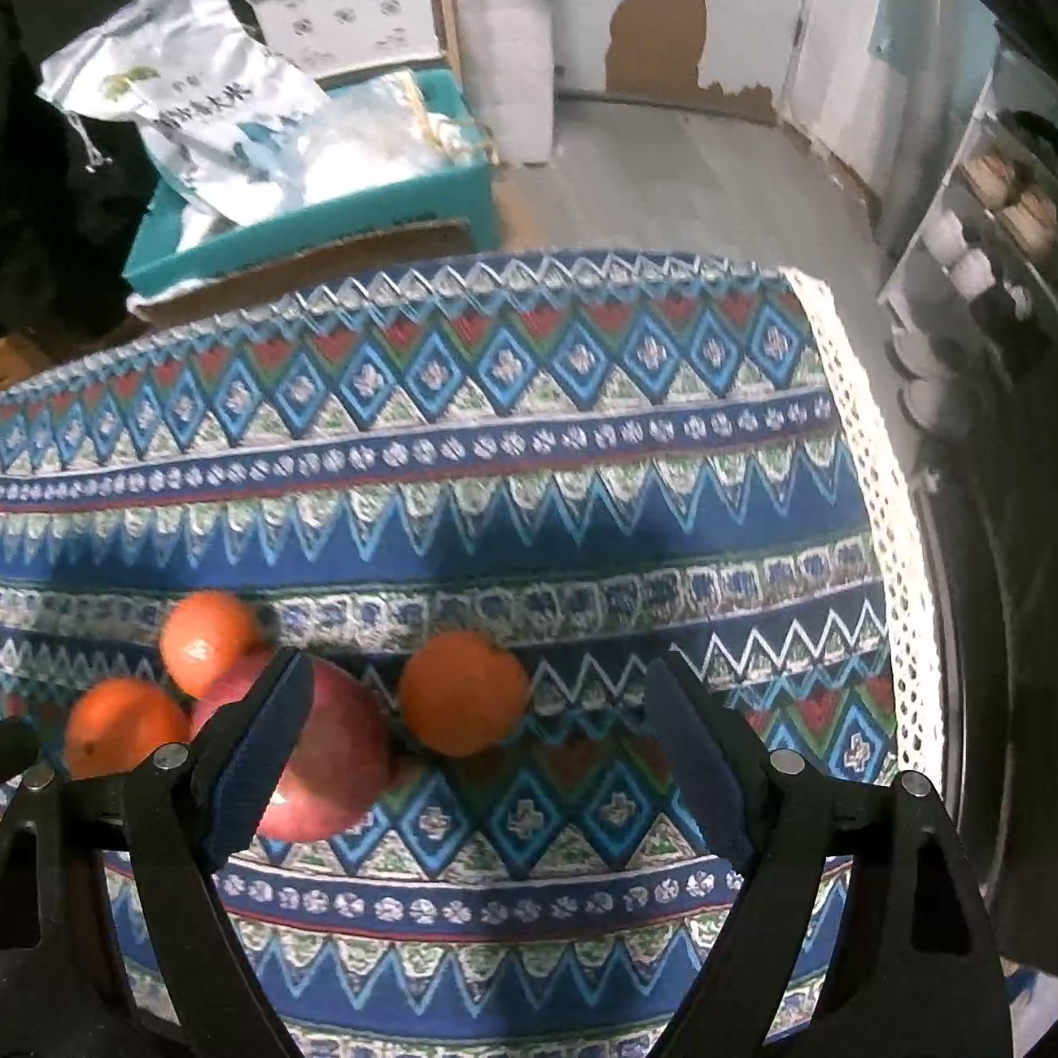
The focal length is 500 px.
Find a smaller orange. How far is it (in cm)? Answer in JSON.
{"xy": [463, 688], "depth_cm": 16.1}
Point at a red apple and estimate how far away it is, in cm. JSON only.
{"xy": [336, 773], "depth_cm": 14.1}
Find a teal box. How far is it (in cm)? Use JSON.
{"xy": [458, 192], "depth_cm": 35.2}
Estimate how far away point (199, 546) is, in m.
0.232
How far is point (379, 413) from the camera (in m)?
0.243
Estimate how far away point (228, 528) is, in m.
0.233
